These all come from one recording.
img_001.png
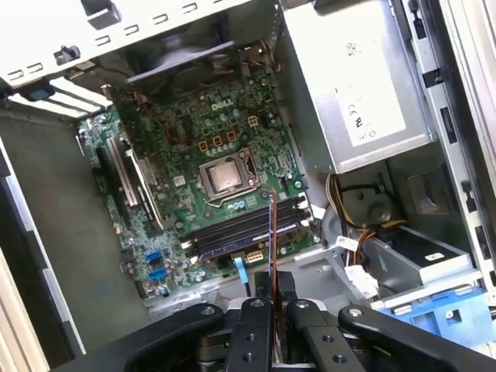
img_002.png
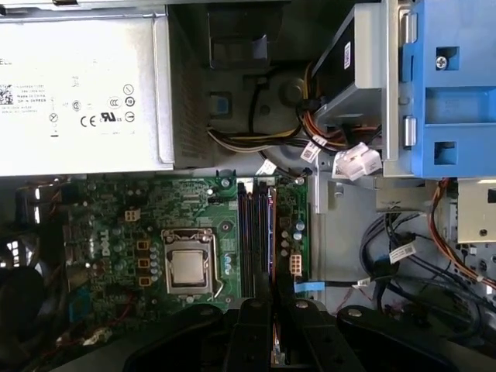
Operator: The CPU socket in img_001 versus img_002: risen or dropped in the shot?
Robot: risen
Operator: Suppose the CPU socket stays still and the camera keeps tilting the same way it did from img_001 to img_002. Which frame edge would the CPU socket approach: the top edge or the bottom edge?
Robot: the bottom edge
